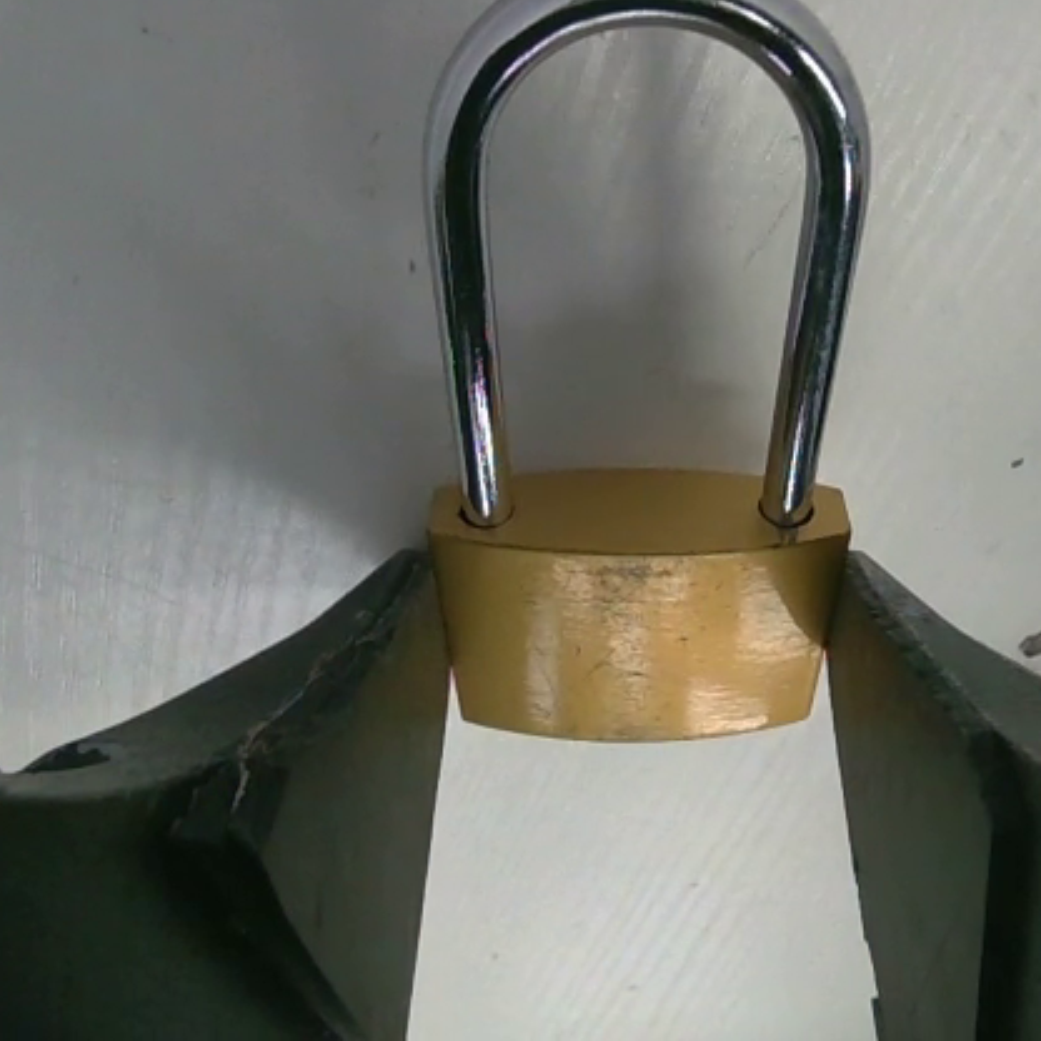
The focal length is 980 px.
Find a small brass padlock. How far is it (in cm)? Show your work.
Position in the image: (624, 604)
Edge pixels: (444, 345), (837, 345)
Apparent span = 837 - 444 = 393 px
True span ≈ 4.6 cm
Distance from the camera = focal length × true span / apparent span = 980 × 4.6 / 393 = 11.5 cm
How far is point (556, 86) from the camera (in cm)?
11.6
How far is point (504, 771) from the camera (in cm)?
18.4
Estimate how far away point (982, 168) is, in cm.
14.2
